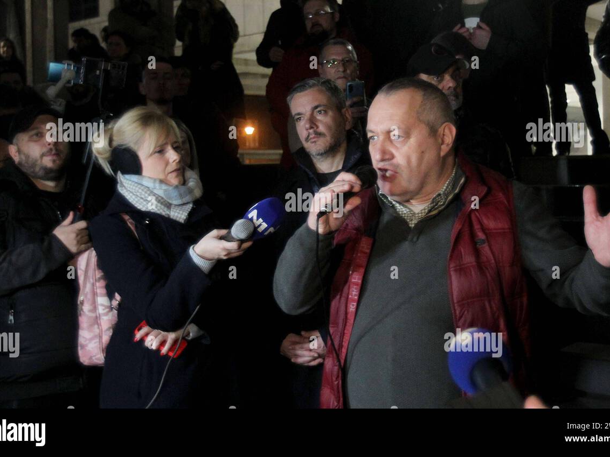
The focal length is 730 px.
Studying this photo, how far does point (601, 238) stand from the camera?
6.15ft

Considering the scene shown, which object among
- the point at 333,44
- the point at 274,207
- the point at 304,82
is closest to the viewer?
the point at 274,207

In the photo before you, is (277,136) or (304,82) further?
(277,136)

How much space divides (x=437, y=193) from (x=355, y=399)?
25.3 inches

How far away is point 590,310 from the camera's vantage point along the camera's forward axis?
200cm

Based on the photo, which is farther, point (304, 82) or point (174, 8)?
point (174, 8)

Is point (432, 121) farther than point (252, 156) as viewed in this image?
No

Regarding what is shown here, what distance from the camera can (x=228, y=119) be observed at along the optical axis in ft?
17.4

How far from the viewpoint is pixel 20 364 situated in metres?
2.92

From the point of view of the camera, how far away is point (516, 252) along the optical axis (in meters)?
2.07

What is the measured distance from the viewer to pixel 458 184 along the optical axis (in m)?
2.16

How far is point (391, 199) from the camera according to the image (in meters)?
2.17

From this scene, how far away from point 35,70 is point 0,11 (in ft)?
2.88

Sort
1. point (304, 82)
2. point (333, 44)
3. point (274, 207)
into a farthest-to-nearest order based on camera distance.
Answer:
1. point (333, 44)
2. point (304, 82)
3. point (274, 207)

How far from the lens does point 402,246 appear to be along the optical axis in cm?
212

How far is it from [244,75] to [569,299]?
18.6ft

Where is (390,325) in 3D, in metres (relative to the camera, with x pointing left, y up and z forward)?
(-0.24, -0.27, 2.04)

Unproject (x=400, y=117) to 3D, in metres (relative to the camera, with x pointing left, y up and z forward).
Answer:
(-0.27, 0.32, 2.08)

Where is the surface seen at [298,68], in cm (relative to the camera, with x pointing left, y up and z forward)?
(4, 100, 457)

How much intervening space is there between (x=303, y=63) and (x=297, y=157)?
1607mm

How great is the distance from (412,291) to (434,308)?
0.08 metres

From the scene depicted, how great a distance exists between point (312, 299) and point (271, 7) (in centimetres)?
514

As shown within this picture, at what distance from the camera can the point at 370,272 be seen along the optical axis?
6.98 ft
